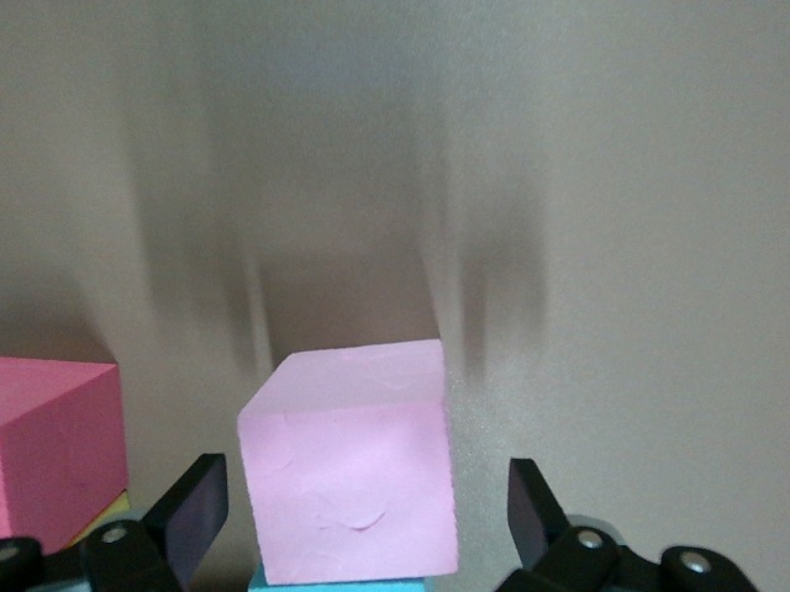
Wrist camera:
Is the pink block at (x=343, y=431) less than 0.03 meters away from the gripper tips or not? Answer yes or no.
no
